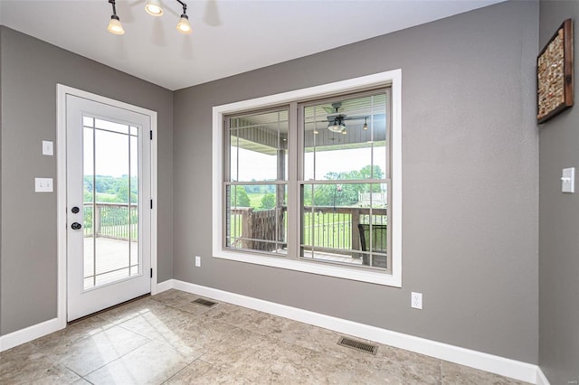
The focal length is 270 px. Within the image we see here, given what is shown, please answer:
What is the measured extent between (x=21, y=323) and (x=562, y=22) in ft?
14.4

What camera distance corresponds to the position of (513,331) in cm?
189

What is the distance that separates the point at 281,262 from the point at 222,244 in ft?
2.91

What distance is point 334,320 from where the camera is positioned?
8.27ft

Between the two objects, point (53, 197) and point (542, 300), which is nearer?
point (542, 300)

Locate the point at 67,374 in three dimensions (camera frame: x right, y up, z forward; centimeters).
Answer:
(-155, -127, 188)

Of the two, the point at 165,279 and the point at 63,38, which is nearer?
the point at 63,38

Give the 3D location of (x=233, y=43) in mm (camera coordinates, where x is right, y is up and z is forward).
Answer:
(-513, 1372, 2479)

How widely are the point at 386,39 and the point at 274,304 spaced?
2.75m

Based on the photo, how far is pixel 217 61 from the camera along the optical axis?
2.80 meters

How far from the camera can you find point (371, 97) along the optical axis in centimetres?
250

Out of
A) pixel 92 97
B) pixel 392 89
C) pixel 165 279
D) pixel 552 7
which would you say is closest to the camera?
pixel 552 7

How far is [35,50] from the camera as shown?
2369 millimetres

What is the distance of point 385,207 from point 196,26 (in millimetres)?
2236

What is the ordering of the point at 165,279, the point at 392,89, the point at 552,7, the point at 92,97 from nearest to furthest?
the point at 552,7
the point at 392,89
the point at 92,97
the point at 165,279

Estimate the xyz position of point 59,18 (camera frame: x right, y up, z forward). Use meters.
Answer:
(-1.81, 1.37, 2.12)

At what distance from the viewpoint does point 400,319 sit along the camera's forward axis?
226cm

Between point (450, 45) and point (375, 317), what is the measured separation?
90.8 inches

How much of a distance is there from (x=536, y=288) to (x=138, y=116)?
4.07 m

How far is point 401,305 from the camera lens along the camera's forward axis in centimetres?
225

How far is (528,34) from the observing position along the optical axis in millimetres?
1848

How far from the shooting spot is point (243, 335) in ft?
7.91

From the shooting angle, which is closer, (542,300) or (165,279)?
(542,300)
